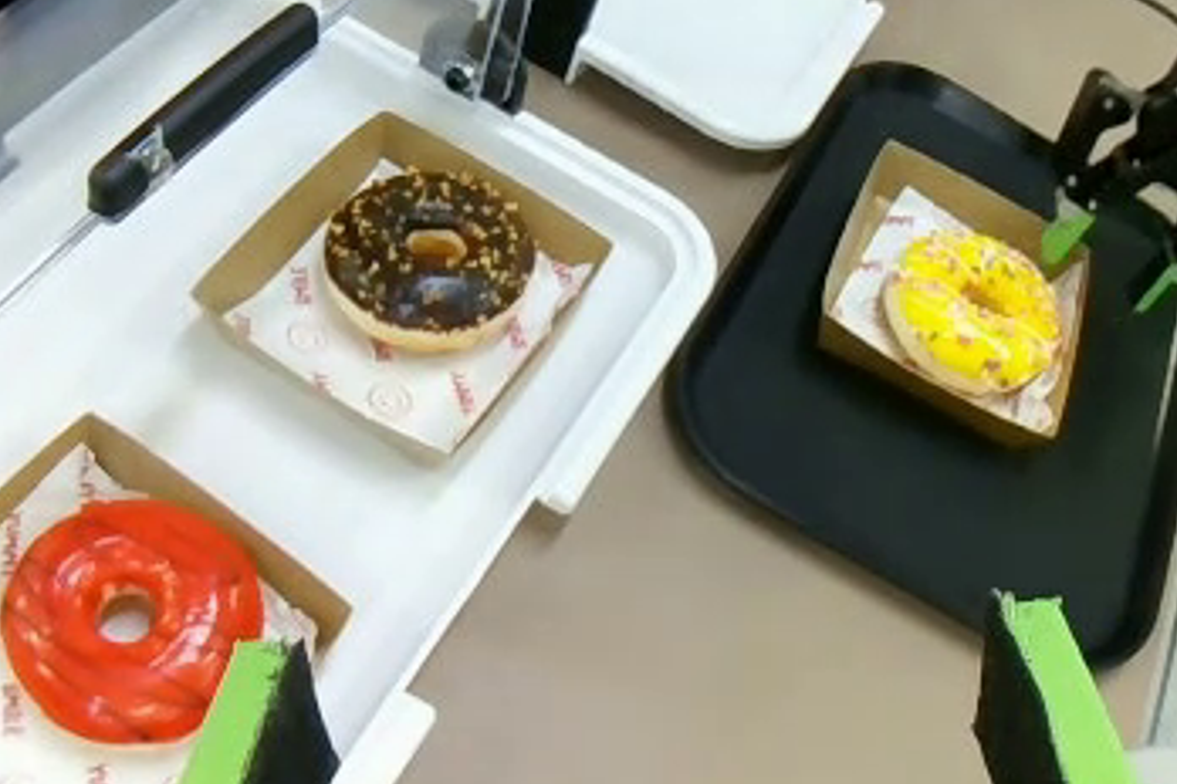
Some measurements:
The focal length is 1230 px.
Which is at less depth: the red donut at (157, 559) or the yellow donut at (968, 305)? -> The red donut, it seems.
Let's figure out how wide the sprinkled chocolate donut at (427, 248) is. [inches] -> I'd put it at 3.6 in.
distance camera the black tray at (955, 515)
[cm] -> Looks like 55.4 cm.
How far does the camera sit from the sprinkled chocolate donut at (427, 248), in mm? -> It's 532 mm away.
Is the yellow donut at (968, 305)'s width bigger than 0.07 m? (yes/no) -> yes
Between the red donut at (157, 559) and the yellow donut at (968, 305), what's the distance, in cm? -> Approximately 39.6 cm.
